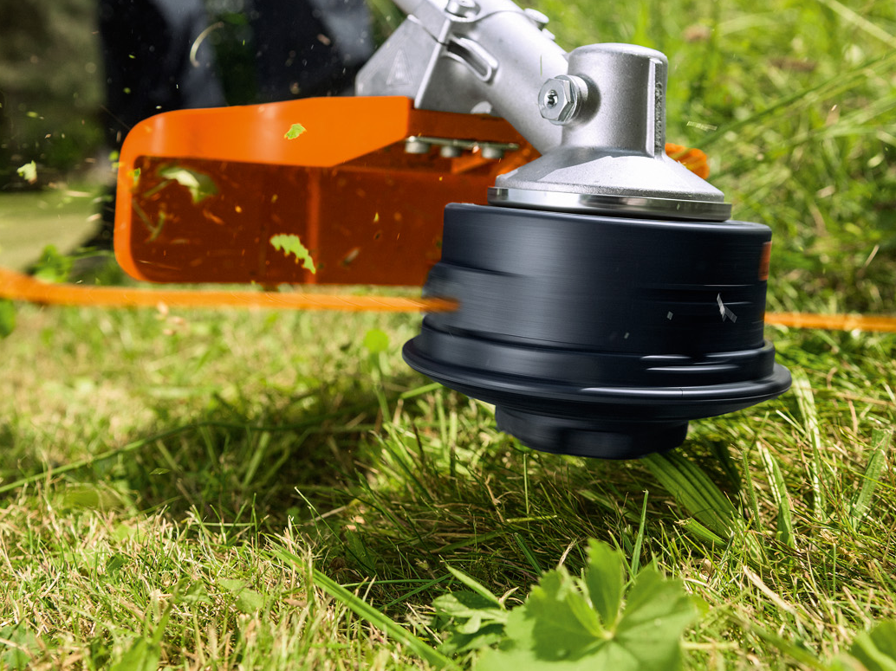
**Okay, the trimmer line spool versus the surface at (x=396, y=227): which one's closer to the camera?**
the trimmer line spool

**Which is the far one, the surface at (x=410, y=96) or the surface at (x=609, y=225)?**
the surface at (x=410, y=96)

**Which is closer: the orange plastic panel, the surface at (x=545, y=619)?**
the surface at (x=545, y=619)

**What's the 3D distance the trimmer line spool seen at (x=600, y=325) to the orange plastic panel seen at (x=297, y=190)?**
approximately 6.3 inches

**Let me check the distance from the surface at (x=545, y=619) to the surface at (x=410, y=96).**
approximately 7.2 inches

